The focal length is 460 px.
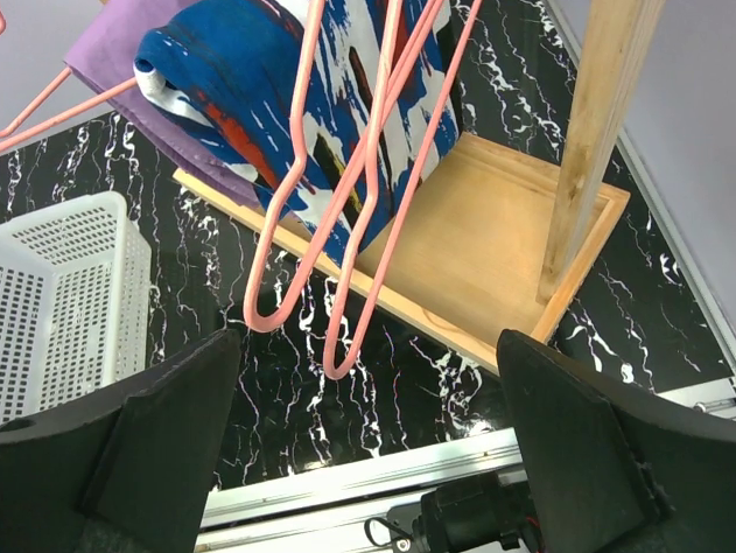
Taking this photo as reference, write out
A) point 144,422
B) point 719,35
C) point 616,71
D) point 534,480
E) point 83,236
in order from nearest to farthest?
point 144,422 < point 534,480 < point 616,71 < point 719,35 < point 83,236

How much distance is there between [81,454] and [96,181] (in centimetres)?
88.1

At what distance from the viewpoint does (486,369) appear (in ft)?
1.667

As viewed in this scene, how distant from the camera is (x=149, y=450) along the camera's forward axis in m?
0.090

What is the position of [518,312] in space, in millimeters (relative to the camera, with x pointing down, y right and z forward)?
(41, 172, 517)

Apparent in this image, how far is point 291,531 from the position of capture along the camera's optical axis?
1.664 feet

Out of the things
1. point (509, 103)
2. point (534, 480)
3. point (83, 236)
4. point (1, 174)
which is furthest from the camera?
point (1, 174)

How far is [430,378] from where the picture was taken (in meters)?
0.524

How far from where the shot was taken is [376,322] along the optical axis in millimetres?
568

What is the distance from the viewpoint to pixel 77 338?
2.249ft

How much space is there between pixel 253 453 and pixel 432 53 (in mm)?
480

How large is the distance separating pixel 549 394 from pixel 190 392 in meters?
0.086

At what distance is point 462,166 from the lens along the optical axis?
1.977ft

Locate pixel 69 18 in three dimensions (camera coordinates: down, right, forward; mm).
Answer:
(-394, -456, 699)

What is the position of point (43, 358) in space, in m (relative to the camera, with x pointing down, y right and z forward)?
(0.125, -0.492, 0.689)

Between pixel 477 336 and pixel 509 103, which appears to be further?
pixel 509 103

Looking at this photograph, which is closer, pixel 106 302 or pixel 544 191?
pixel 544 191

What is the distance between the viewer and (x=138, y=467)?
8.6 cm

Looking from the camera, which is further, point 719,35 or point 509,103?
point 509,103

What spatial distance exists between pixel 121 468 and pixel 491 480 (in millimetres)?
342

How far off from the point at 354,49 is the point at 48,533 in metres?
0.340

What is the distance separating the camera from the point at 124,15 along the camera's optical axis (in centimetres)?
34.4

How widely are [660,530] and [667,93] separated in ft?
1.773
